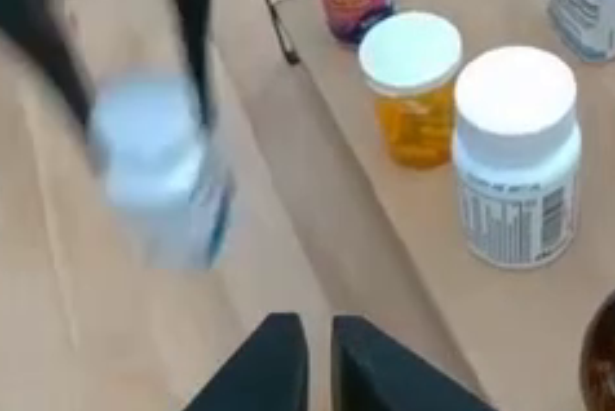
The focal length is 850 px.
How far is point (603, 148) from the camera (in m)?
0.39
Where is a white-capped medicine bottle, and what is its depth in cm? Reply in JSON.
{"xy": [518, 140], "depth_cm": 30.0}
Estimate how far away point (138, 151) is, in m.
0.31
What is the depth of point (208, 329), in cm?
44.8
